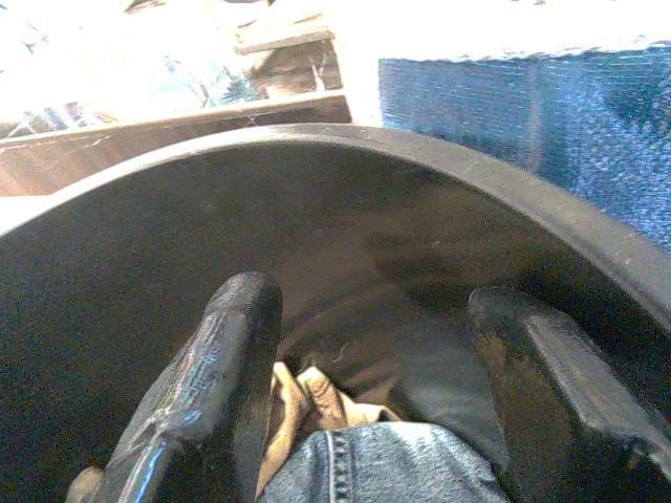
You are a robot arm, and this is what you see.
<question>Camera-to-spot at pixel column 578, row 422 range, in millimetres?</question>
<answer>Approximately 61 mm</answer>
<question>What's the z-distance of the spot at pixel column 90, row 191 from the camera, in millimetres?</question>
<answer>Approximately 172 mm</answer>
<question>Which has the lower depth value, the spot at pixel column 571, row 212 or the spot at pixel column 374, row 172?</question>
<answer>The spot at pixel column 571, row 212</answer>
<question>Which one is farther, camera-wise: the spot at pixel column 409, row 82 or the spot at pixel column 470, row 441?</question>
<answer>The spot at pixel column 470, row 441</answer>
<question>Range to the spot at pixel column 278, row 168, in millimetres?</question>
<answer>Approximately 150 mm</answer>
